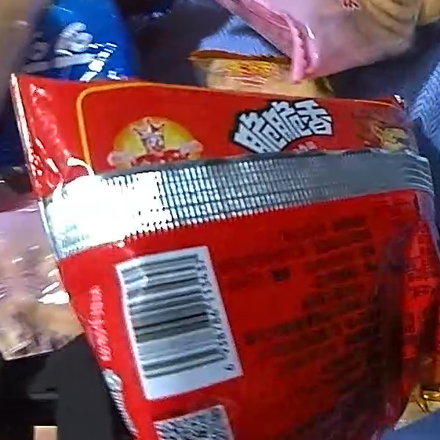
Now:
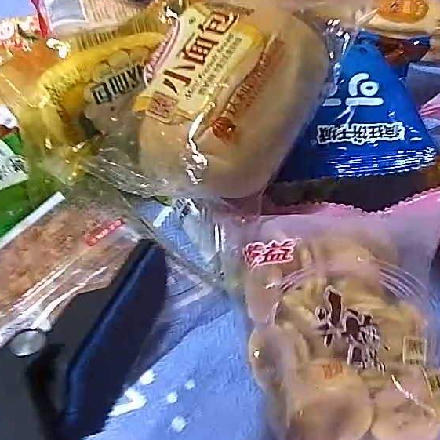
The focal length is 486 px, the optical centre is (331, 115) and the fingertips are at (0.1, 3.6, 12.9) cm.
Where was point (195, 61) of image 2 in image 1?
out of view
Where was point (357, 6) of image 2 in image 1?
out of view
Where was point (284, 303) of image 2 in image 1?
out of view
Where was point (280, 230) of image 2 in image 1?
out of view
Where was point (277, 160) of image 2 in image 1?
out of view
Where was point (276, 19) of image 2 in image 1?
out of view
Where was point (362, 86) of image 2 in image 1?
[74, 40]
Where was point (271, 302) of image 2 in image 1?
out of view
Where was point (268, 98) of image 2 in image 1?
out of view
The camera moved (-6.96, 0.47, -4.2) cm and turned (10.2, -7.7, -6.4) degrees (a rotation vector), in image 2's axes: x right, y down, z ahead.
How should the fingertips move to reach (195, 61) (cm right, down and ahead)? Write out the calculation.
Match in image 1: out of view, so can't triangulate
Estimated depth: about 15.8 cm
Right of the camera: about -4.6 cm
Down from the camera: about -1.8 cm
From the fingertips = (right, down, depth) - fingertips = (-4.6, -1.8, 15.8) - (0.1, 3.6, 12.9) = (-4.7, -5.4, 2.9) cm
If I closed now, would that point be between the fingertips? no
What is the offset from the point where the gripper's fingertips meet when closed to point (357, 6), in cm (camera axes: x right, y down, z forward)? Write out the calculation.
Match in image 1: out of view, so can't triangulate
Estimated depth: about 26.5 cm
Right of the camera = (x - centre x) * depth / focal length = (357 - 331) * 26.5 / 486 = 1.4 cm
Down from the camera = (y - centre y) * depth / focal length = (6 - 115) * 26.5 / 486 = -5.9 cm
From the fingertips = (right, down, depth) - fingertips = (1.4, -5.9, 26.5) - (0.1, 3.6, 12.9) = (1.3, -9.5, 13.6) cm
If I closed now, would that point be between the fingertips? no
